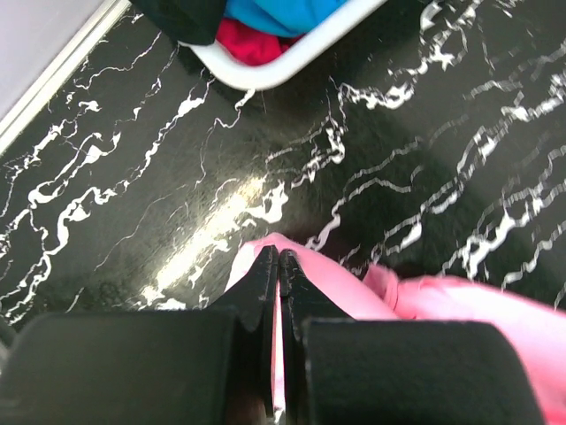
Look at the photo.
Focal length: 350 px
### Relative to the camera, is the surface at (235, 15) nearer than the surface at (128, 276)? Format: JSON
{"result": true}

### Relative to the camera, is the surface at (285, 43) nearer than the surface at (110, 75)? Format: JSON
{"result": true}

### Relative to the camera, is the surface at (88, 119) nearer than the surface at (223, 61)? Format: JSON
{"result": false}

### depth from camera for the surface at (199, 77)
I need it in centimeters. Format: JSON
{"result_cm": 32.7}

